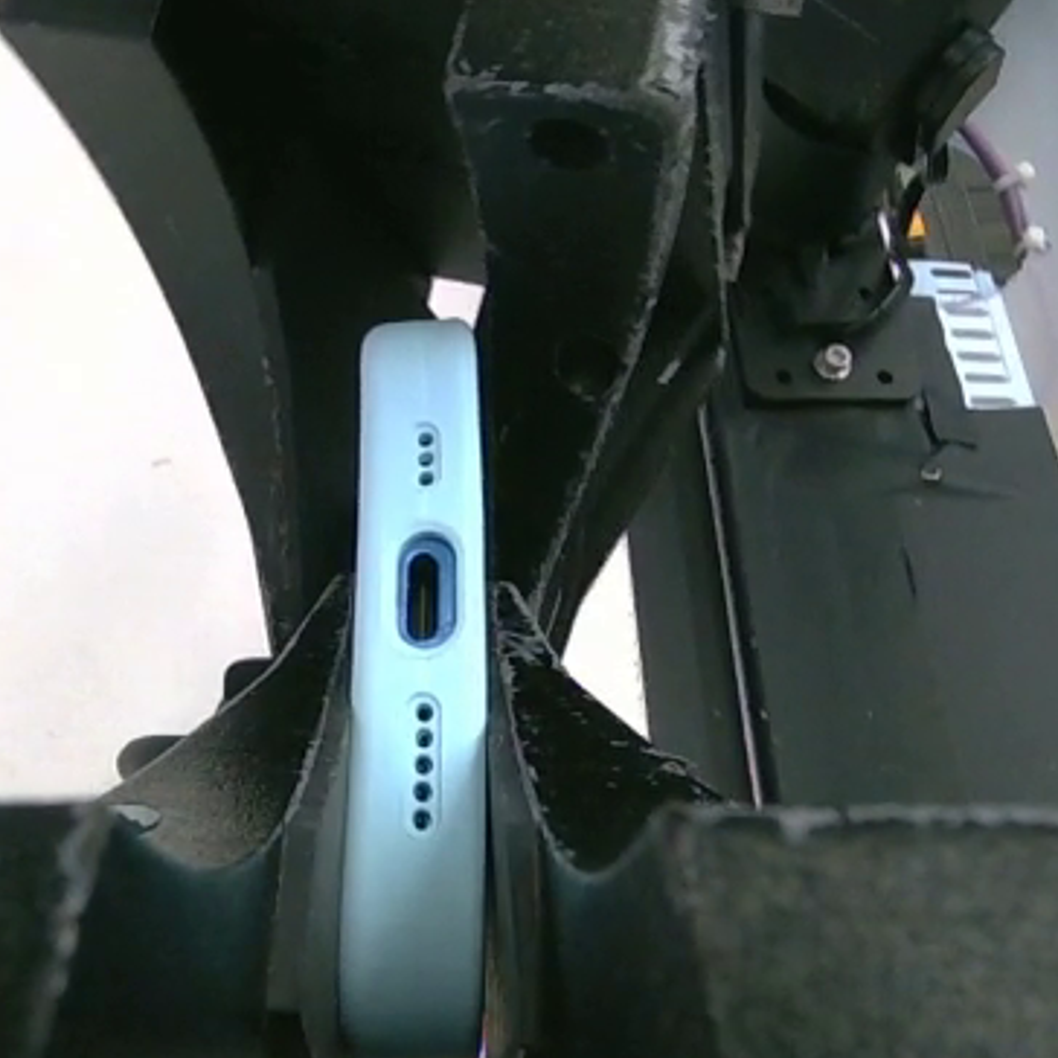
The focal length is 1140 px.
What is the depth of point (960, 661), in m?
0.390
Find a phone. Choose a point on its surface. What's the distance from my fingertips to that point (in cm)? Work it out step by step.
Where the fingertips would meet: at (424, 606), depth ~ 14.9 cm
Phone: at (414, 919), depth ~ 9.2 cm
Ahead = object depth - fingertip depth = 9.2 - 14.9 = -5.7 cm
Right of the fingertips ~ 0.0 cm
Down from the fingertips ~ 1.9 cm
Distance = sqrt(ahead**2 + right**2 + down**2) = sqrt((-5.7)**2 + 0.0**2 + 1.9**2) = 6.0 cm
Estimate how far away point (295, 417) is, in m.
0.155
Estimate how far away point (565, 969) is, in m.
0.052
